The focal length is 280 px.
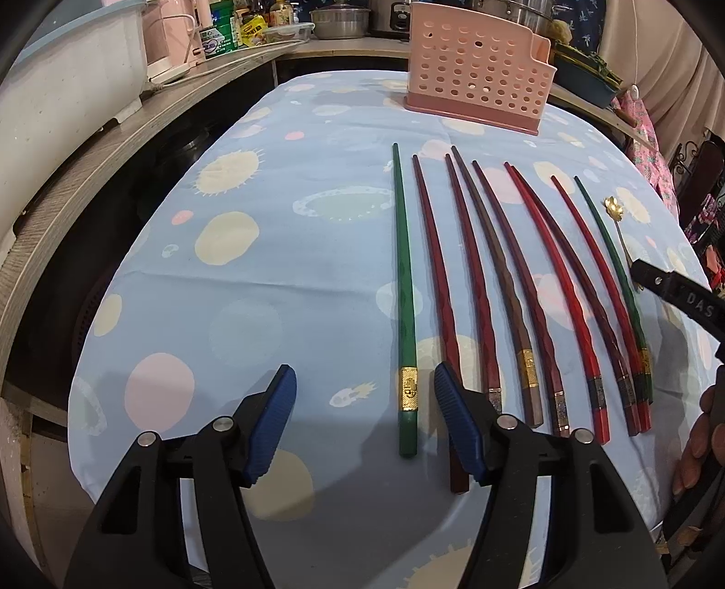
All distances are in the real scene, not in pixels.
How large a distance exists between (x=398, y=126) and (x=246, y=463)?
0.298 metres

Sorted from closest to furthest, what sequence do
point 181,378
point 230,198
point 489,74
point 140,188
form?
point 181,378 < point 230,198 < point 489,74 < point 140,188

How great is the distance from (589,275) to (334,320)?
0.584 feet

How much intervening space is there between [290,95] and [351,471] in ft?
1.448

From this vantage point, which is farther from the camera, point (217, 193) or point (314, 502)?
point (217, 193)

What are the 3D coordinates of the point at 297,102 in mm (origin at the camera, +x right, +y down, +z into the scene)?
(-87, -256, 305)

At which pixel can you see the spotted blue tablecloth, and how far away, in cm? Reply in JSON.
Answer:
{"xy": [280, 281], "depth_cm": 14.9}

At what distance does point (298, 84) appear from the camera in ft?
1.190

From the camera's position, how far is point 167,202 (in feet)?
0.647

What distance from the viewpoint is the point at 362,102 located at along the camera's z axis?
29.8cm

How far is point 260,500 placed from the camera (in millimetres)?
89

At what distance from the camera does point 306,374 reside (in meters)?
0.122

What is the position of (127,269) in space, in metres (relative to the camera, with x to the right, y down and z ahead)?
(-0.177, -0.019, 0.156)

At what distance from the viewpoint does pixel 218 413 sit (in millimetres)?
110

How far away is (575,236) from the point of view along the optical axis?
172 mm

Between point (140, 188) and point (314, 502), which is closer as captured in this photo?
point (314, 502)

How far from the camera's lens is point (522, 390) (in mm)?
115

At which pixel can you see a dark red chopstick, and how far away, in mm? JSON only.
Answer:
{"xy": [435, 272], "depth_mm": 151}
